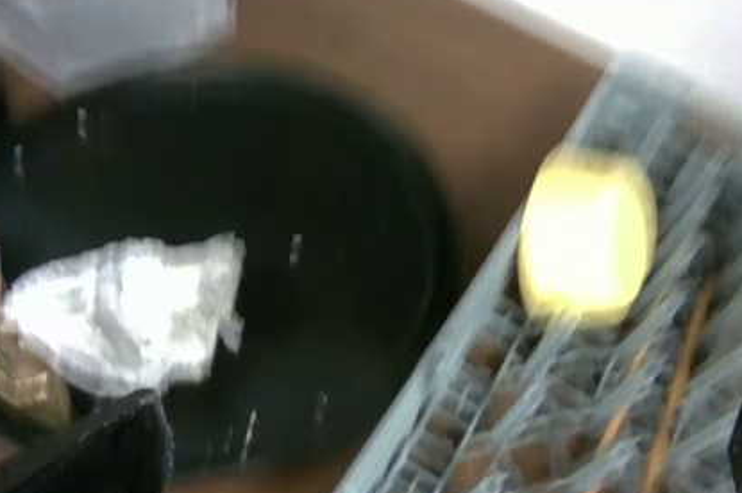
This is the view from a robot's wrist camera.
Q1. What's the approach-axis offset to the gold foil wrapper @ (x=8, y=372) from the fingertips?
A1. I'd say 17.7 centimetres.

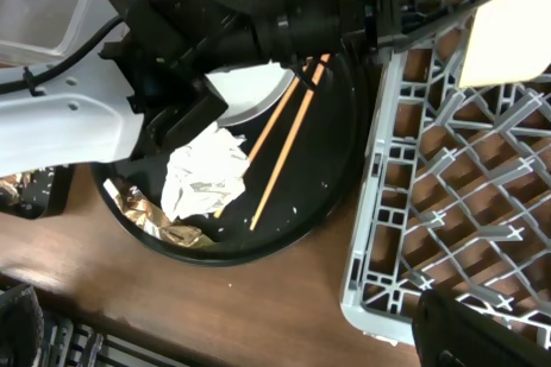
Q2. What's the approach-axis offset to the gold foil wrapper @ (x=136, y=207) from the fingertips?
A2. I'd say 34.4 centimetres.

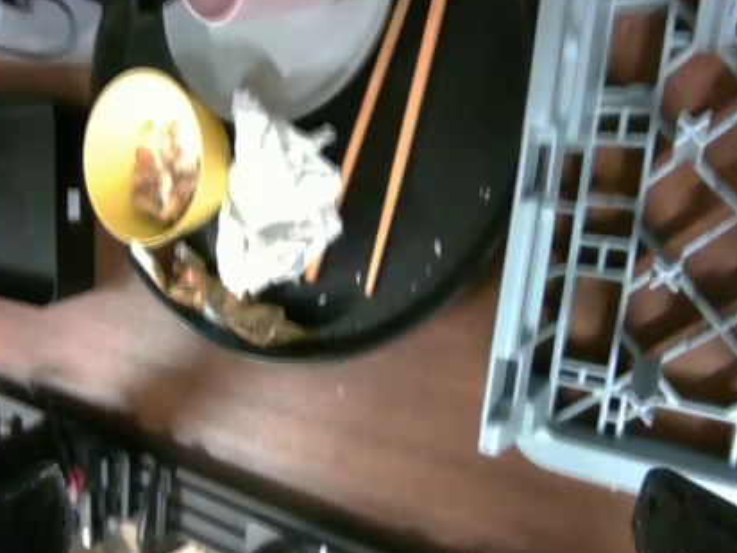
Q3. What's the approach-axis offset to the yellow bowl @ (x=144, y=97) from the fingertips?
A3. I'd say 37.8 centimetres.

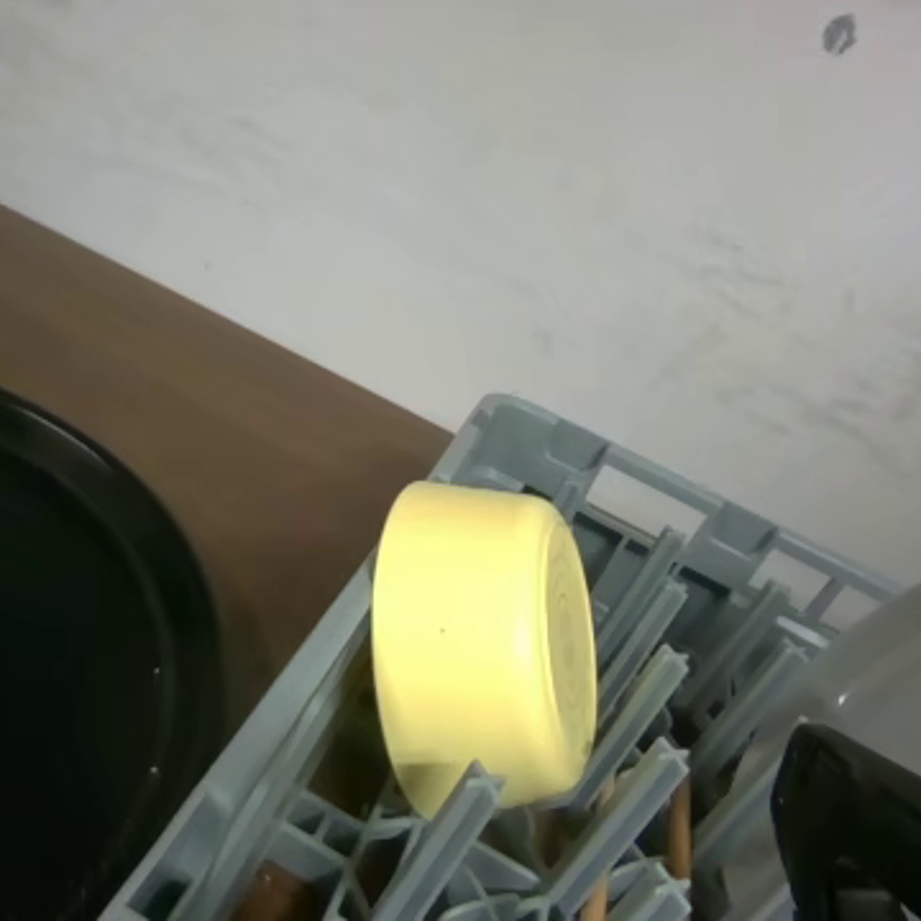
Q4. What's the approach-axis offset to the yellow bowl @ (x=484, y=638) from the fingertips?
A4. I'd say 12.7 centimetres.

